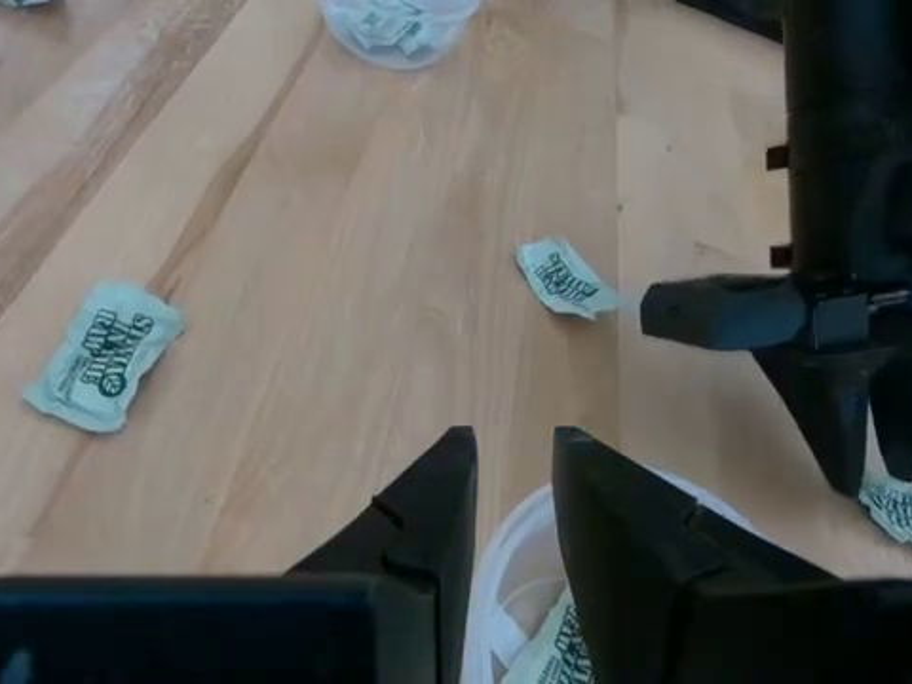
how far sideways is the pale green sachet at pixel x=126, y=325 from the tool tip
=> 125 millimetres to the left.
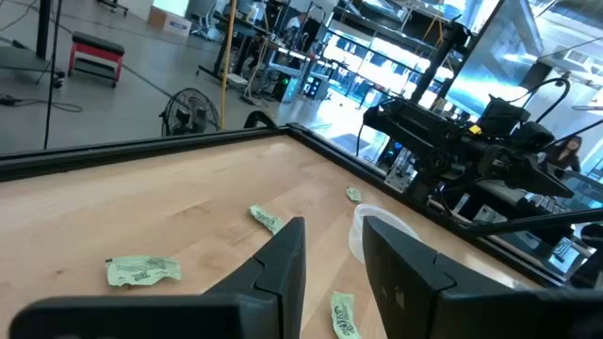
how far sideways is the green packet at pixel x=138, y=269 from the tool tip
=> 152 millimetres to the left.
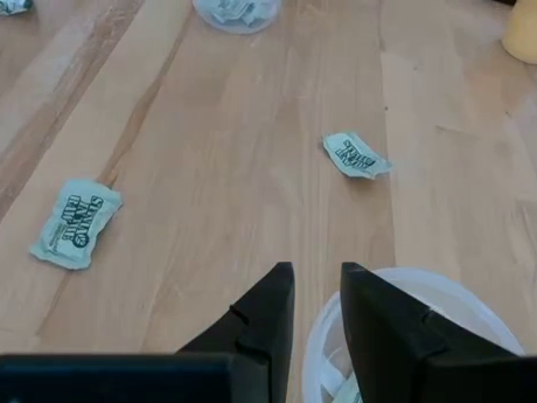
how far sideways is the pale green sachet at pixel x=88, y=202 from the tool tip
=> 121 millimetres to the left.
